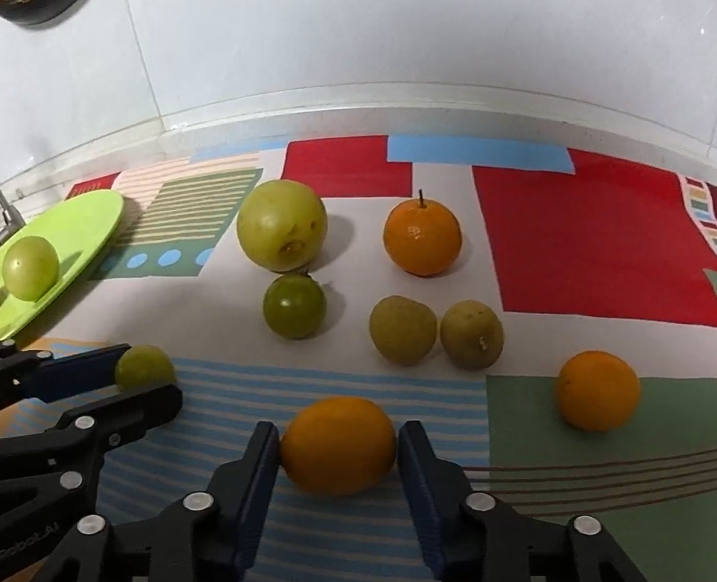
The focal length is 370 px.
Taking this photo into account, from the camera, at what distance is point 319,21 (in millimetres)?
256

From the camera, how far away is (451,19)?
242 millimetres

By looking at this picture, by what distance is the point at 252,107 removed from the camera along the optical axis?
0.317m

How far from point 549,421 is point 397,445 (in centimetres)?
6.6

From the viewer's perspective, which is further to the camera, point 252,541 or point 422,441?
point 422,441

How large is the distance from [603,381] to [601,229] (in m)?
0.150

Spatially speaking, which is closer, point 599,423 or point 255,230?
point 599,423

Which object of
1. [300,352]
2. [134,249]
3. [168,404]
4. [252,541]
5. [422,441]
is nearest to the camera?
[252,541]

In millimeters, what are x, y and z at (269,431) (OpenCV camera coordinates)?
(-28, 43, 108)

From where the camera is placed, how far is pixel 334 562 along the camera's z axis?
3.82 inches

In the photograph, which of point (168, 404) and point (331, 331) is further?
point (331, 331)

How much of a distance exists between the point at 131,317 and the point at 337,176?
0.178 metres

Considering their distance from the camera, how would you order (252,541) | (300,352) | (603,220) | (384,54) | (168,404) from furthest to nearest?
(384,54) → (603,220) → (300,352) → (168,404) → (252,541)

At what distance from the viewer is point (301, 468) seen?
0.341 feet

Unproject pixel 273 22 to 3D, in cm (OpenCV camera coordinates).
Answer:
(-6.8, -23.8, 25.7)

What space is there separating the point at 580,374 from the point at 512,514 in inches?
2.81

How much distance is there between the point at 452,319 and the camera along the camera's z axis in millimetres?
144

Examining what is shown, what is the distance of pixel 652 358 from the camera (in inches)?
5.60

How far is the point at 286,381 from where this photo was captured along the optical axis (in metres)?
0.152

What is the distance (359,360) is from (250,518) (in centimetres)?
9.2

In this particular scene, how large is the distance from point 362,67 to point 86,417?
0.319m

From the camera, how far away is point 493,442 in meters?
0.125

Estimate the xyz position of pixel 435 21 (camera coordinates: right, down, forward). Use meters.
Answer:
(0.066, -0.226, 0.246)
